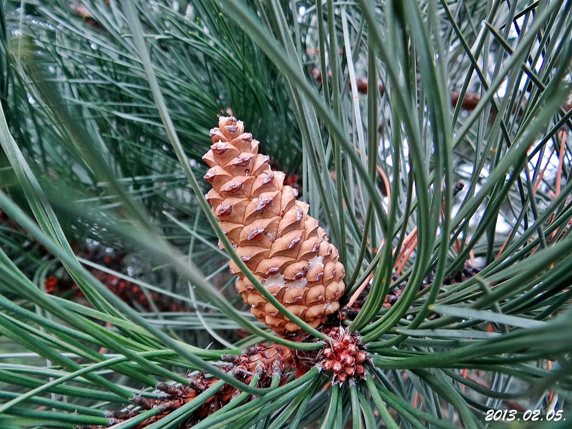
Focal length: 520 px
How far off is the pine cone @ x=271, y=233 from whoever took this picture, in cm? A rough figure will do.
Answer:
16 centimeters.
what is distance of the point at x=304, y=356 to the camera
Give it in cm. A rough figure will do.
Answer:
17 centimeters.
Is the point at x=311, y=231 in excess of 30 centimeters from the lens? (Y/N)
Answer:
N.
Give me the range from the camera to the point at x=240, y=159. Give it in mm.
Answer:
161 millimeters.
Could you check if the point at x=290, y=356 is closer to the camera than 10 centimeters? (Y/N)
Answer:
N.
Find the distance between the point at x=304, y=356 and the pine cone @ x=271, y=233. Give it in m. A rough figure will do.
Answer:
0.04 meters.
